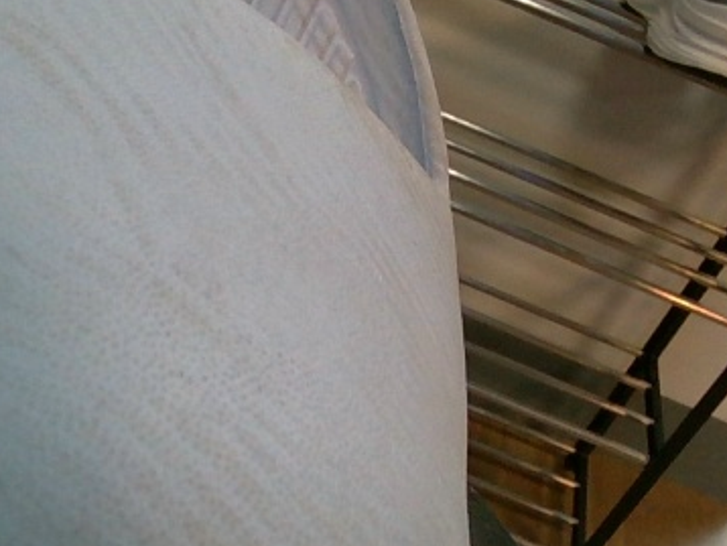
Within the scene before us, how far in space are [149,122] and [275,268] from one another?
0.015 meters

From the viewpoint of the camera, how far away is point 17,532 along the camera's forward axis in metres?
0.057

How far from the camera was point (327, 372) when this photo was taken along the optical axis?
65mm

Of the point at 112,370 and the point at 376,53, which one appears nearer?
the point at 112,370

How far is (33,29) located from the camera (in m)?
0.065

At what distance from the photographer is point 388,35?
3.73 inches

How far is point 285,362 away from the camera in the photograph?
0.064 meters

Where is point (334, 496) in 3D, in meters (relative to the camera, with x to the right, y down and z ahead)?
(-0.002, 0.018, 0.063)

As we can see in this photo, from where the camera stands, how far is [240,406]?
0.061 metres

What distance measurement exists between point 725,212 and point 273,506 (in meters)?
0.731

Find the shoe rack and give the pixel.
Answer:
(673,408)

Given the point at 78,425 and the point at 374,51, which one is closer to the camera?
the point at 78,425

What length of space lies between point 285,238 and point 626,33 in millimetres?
507

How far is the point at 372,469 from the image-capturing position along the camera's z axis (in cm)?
6.6

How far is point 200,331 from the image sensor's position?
6.1cm

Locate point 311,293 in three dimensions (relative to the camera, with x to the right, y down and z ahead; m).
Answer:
(-0.004, 0.002, 0.067)

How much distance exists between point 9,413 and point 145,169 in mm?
21
